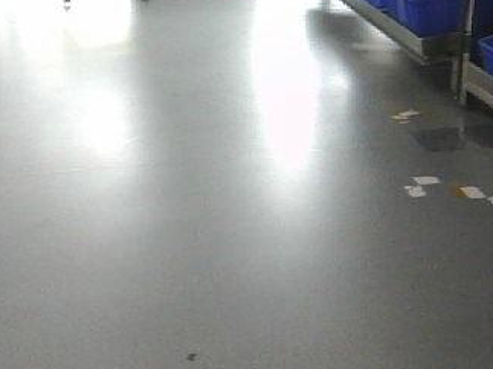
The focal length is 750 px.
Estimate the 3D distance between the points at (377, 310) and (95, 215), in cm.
85.0
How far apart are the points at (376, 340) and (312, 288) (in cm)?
22.6
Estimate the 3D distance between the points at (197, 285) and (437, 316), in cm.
54.1
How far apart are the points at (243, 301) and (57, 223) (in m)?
0.605
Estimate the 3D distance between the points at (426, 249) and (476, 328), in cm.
31.8
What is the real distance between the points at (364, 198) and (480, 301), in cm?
55.8
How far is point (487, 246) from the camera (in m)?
1.847
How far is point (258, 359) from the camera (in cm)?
148.1
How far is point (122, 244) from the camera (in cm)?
186.5
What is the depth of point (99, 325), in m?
1.568
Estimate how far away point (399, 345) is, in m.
1.515
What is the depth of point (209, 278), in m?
1.747
